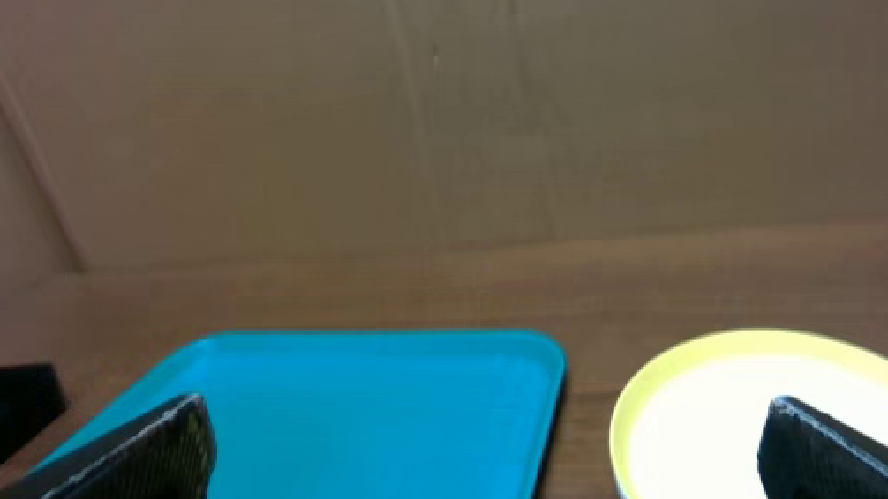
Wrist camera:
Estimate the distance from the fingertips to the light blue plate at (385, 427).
0.367 metres.
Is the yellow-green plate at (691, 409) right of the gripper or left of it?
Right.
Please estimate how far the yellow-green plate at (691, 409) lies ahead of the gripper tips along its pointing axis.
0.210 metres.
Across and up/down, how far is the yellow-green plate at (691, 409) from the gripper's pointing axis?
0.131 metres to the right / 0.193 metres down.
